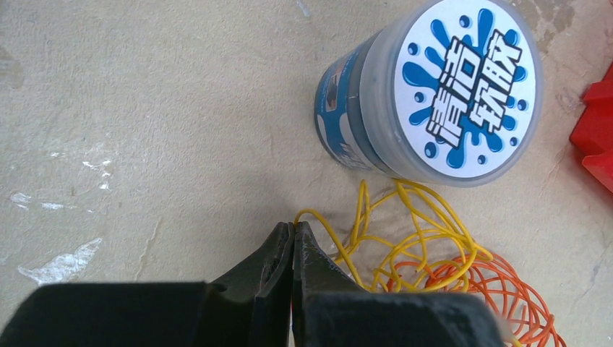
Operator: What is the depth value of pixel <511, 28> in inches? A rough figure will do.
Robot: 4 inches
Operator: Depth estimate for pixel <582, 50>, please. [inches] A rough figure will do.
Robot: 8 inches
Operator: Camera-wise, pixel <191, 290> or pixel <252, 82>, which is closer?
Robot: pixel <191, 290>
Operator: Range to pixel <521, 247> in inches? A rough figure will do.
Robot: 8 inches
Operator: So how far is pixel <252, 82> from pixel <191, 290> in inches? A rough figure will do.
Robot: 5 inches
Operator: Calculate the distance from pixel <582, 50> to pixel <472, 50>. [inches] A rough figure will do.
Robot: 7 inches
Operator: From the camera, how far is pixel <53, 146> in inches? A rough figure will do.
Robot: 5 inches
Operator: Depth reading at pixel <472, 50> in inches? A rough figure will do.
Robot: 4 inches
